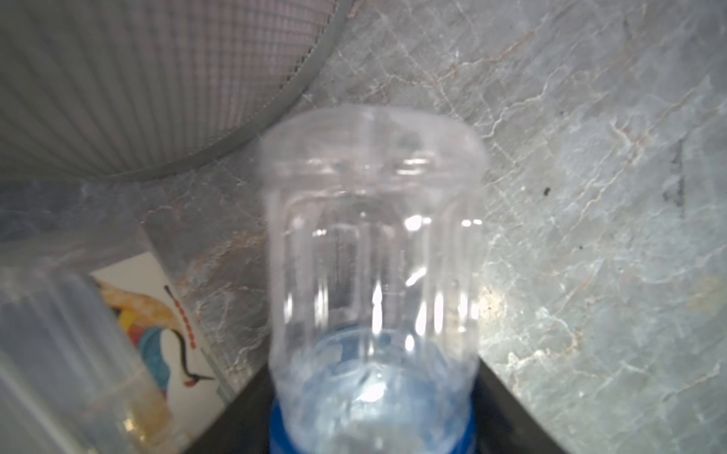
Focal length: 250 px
lens-to-colourful label located at <148, 334> distance: 0.078 m.
distance from camera to the blue label located at <279, 433>: 0.068 m.
nearer to lens (the spot at <122, 343> / the spot at <485, 24>): The spot at <122, 343>.
camera depth of the spot at <529, 56>: 0.112 m.
direct distance the spot at <604, 439>–the blue label located at <279, 433>: 0.167 m.
